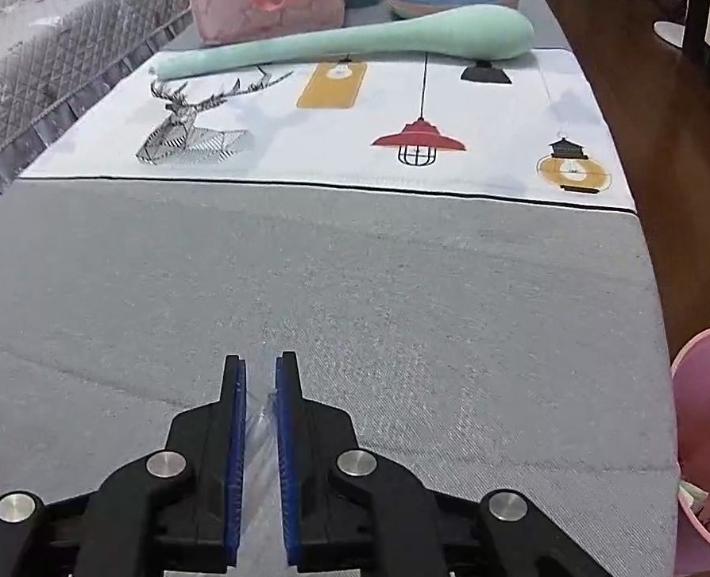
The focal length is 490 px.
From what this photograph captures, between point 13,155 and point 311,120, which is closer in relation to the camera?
point 311,120

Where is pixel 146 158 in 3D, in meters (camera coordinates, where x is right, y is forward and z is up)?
(-0.195, 0.421, 0.124)

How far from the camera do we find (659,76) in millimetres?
1390

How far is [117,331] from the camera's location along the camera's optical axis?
285 millimetres

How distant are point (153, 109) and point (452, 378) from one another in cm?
44.2

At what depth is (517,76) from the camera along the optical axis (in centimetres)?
48.2

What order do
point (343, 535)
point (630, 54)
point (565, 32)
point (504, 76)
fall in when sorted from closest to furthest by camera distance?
point (343, 535) → point (504, 76) → point (630, 54) → point (565, 32)

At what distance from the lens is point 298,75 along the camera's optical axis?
0.507 m

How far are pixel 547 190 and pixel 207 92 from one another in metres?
0.378

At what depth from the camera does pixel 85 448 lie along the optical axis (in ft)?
0.754

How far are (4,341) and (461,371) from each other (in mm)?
304

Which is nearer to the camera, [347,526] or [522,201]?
[347,526]

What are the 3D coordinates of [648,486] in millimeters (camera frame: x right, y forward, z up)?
(154, 201, -101)

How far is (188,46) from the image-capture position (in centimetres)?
62.7

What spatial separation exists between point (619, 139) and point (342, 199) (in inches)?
43.71

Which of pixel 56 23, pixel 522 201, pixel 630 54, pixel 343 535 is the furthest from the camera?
pixel 630 54

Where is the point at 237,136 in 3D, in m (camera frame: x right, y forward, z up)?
(-0.107, 0.430, 0.142)

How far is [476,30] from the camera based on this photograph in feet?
1.589

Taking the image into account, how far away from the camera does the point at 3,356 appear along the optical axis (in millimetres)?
272

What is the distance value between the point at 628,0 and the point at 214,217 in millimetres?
2789

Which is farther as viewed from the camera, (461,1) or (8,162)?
(8,162)

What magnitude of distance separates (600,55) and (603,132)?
1.471 m

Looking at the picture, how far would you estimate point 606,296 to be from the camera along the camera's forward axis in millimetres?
282
